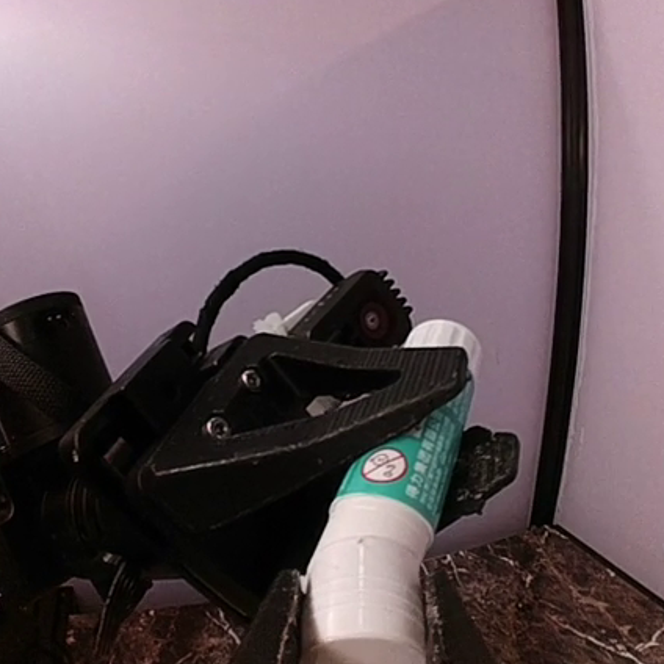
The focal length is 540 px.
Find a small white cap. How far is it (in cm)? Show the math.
Location: (431, 332)
Edge pixels: (415, 327), (479, 356)
Span in the image = √((479 − 415)² + (356 − 327)²) = 70 px
Physical span ≈ 2.0 cm
Depth = focal length × physical span / span in the image = 540 × 2.0 / 70 = 15.4 cm
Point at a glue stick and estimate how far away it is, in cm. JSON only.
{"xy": [365, 638], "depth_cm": 7.3}
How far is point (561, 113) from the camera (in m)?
0.713
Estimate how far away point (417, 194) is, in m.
0.652
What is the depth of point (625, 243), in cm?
66.3
